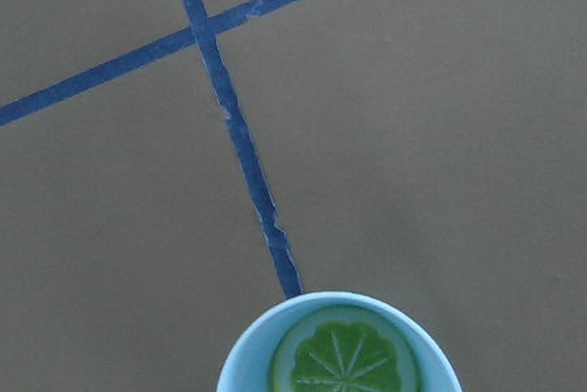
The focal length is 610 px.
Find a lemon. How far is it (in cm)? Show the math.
Pixel: (345, 378)
Endpoints: (271, 382), (418, 382)
Size in pixels = 418 - 271 = 147 px
Physical size ≈ 5.7 cm
Depth = focal length · physical size / size in pixels = 610 · 5.7 / 147 = 23.7 cm
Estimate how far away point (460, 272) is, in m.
0.26
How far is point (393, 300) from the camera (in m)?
0.27
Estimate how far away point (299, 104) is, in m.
0.29
